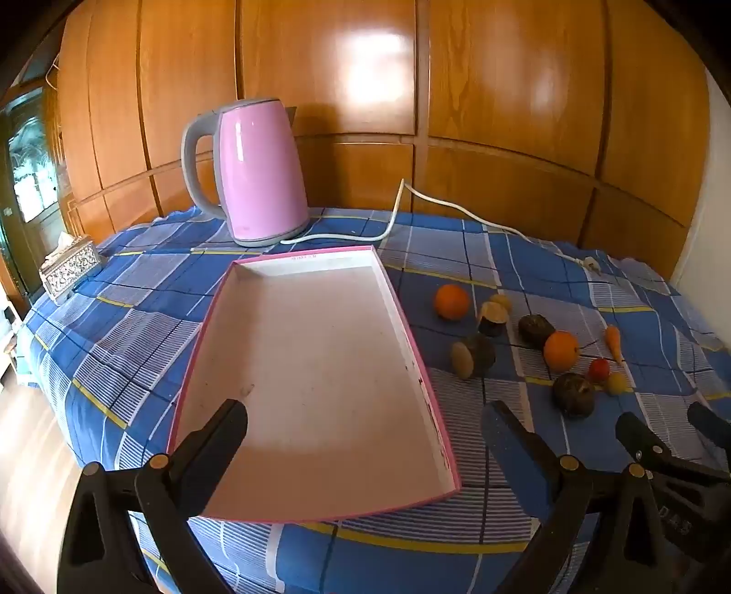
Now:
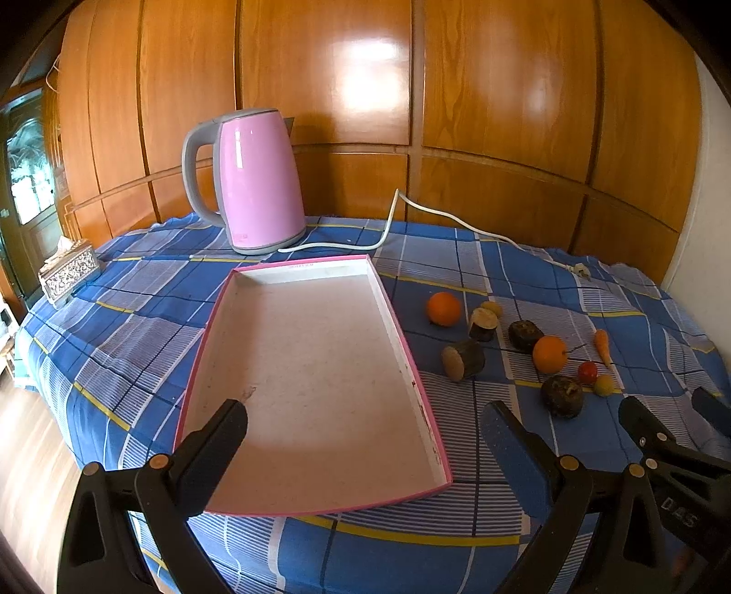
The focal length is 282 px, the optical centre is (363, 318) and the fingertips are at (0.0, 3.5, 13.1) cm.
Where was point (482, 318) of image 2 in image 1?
[491, 312]
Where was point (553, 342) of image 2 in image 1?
[565, 337]
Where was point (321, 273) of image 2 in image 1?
[324, 264]
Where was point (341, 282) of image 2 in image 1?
[344, 274]
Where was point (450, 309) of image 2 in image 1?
[459, 303]
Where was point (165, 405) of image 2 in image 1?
[162, 402]
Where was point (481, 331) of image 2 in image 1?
[490, 325]
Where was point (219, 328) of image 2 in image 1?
[217, 322]
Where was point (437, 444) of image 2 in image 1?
[445, 446]
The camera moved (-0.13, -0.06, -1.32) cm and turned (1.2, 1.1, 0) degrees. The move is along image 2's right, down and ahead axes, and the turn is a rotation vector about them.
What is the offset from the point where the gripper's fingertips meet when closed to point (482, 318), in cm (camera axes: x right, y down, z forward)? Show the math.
Match in image 1: (491, 312)
Lens distortion: small
Corrected for the turn = (491, 312) rotated by (-1.2, -1.1, 0) degrees = (484, 318)
Parallax in x = 484 − 482 = 2 px, too small to triangulate
Estimated depth ≈ 29.0 cm
Right of the camera ≈ 13.1 cm
Down from the camera ≈ 0.1 cm
From the fingertips = (right, down, depth) − fingertips = (13.1, 0.1, 29.0) − (0.0, 3.5, 13.1) = (13.1, -3.4, 15.9) cm
Between the fingers? no
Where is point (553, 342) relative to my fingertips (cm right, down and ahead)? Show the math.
Match in image 1: (565, 337)
Lens distortion: too large to triangulate
Estimated depth ≈ 24.2 cm
Right of the camera ≈ 19.8 cm
Down from the camera ≈ 2.5 cm
From the fingertips = (right, down, depth) − fingertips = (19.8, 2.5, 24.2) − (0.0, 3.5, 13.1) = (19.8, -1.0, 11.1) cm
Between the fingers? no
